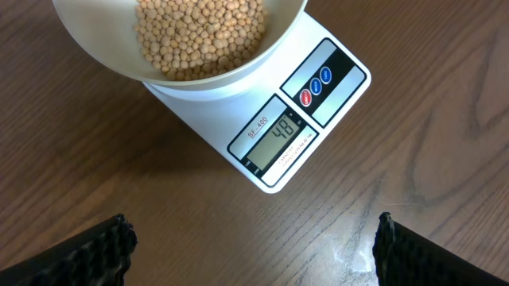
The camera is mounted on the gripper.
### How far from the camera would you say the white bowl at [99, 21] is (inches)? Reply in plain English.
The camera sees the white bowl at [99, 21] at a depth of 7.6 in.

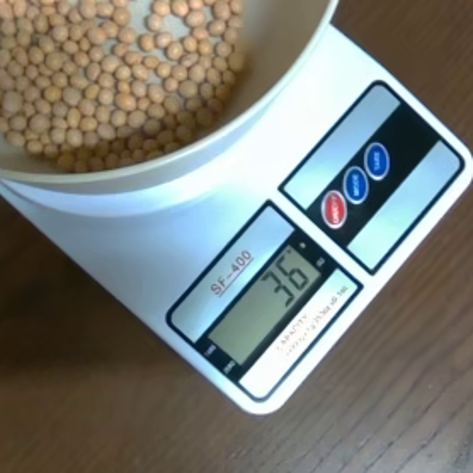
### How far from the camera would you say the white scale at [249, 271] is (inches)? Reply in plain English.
The camera sees the white scale at [249, 271] at a depth of 9.3 in.

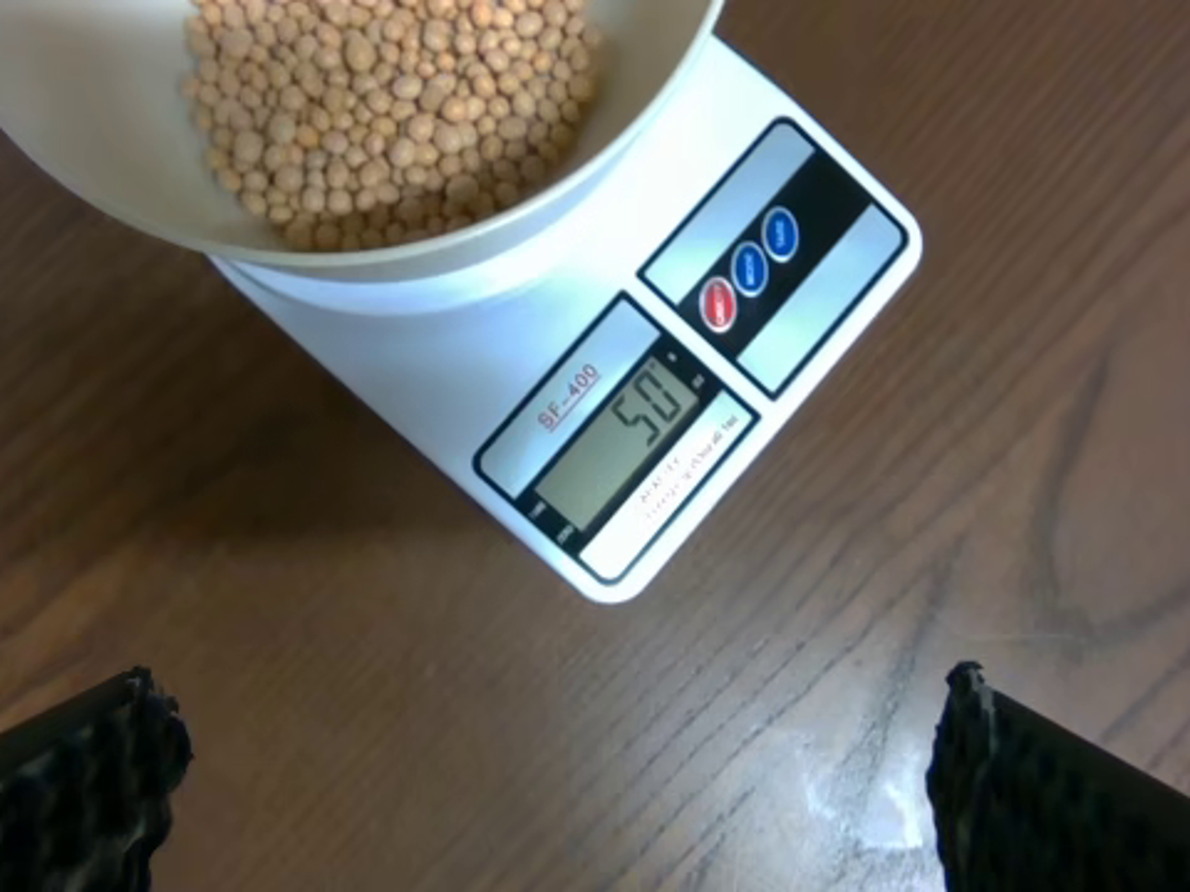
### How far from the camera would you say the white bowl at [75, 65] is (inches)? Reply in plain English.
The camera sees the white bowl at [75, 65] at a depth of 7.5 in.

